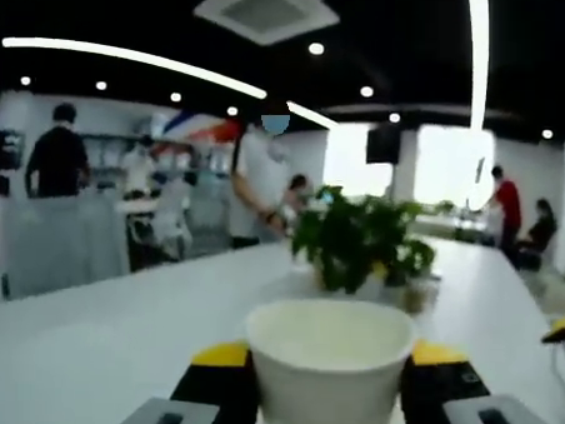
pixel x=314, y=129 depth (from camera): 6313 millimetres
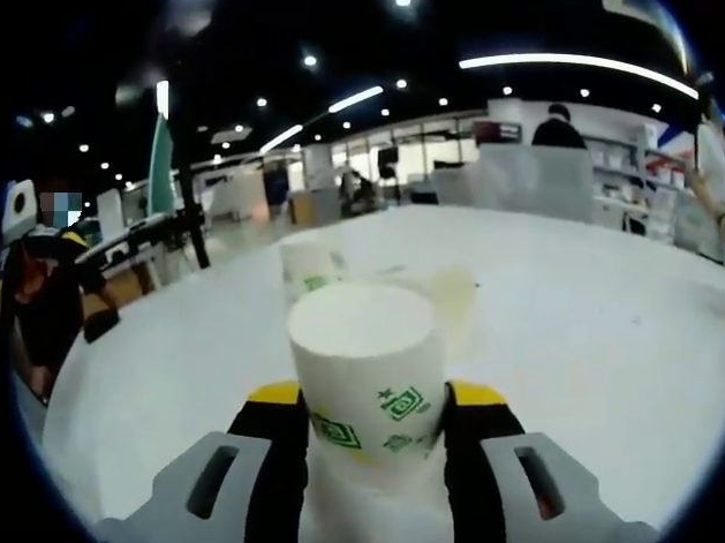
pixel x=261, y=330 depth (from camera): 229 millimetres
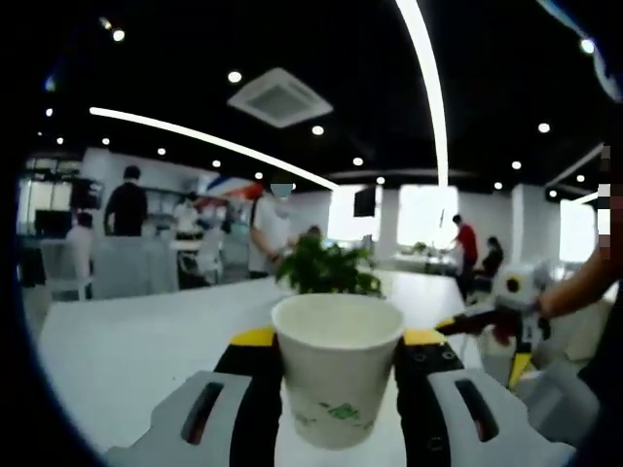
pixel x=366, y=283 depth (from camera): 727 millimetres
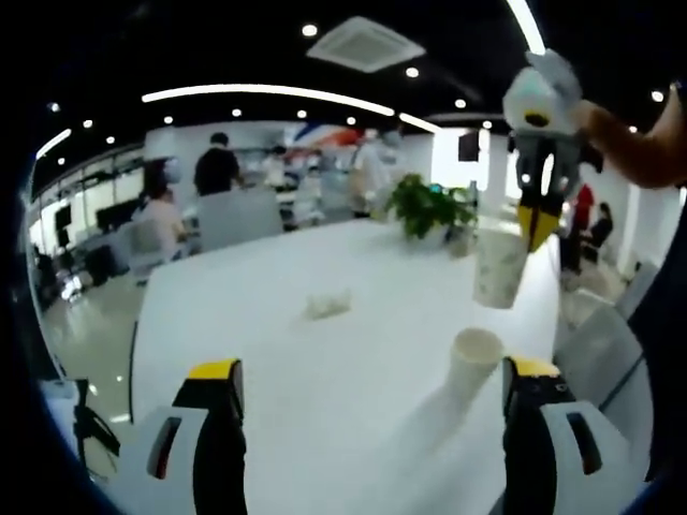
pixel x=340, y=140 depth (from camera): 5521 millimetres
